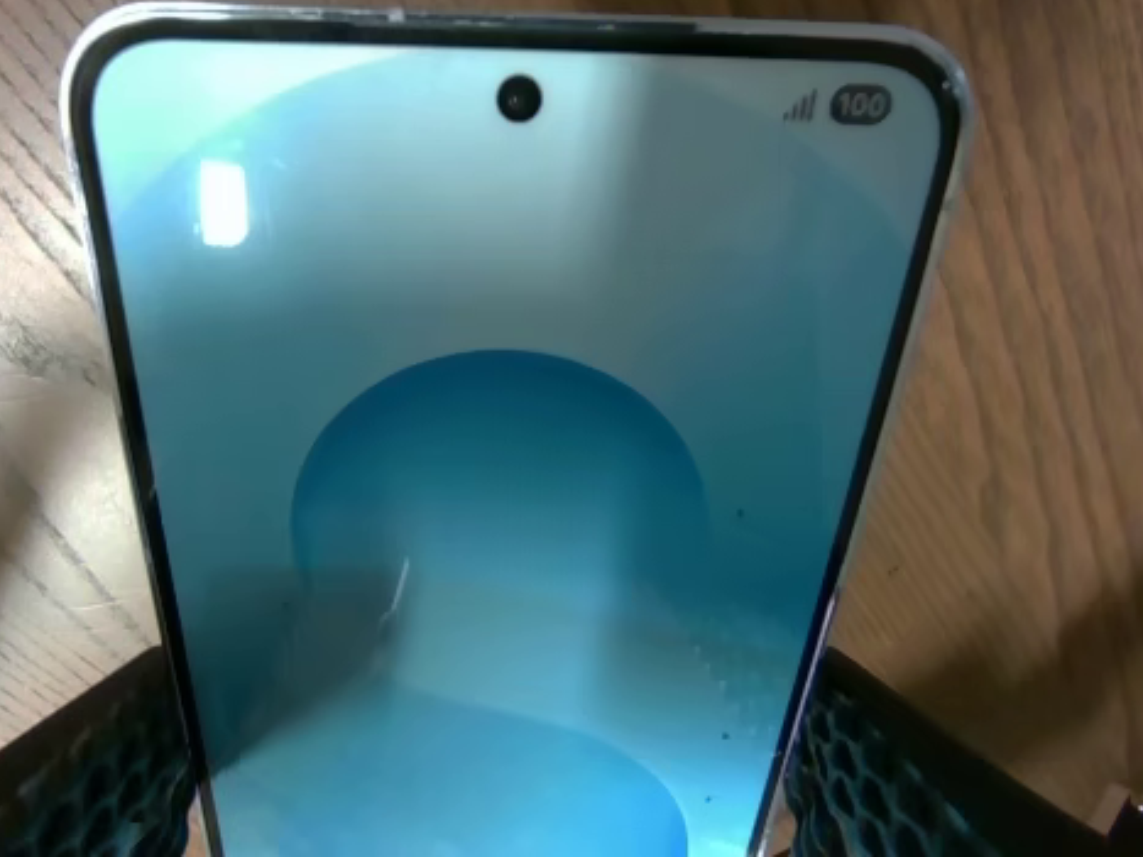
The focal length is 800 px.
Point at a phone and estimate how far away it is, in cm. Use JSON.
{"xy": [515, 253], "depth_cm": 6.6}
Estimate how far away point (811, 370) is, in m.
0.071
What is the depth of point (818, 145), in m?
0.063
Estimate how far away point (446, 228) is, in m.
0.065
